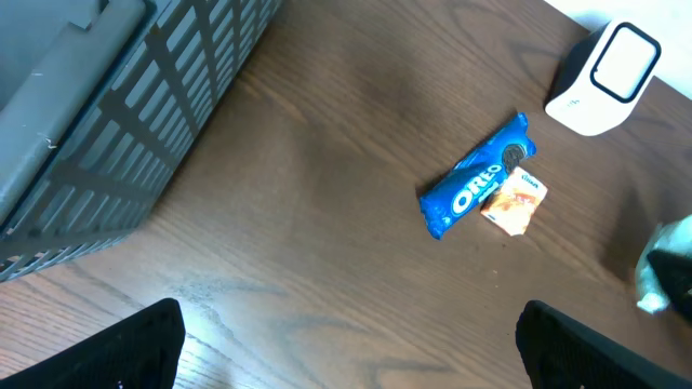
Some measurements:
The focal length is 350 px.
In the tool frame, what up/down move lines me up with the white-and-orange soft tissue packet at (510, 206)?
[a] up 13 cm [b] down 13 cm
[b] down 13 cm
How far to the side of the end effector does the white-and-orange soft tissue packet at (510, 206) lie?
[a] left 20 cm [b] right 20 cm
[b] right 20 cm
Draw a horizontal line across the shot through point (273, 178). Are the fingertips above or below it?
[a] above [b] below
[b] below
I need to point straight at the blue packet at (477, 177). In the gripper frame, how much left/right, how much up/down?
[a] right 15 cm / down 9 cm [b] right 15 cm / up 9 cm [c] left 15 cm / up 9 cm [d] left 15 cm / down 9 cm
[a] right 15 cm / down 9 cm
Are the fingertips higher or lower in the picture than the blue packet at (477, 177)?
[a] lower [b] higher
[a] lower
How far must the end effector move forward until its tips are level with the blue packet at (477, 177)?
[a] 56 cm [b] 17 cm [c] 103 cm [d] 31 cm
[d] 31 cm
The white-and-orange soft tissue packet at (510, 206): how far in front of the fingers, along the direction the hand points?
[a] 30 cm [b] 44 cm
[a] 30 cm
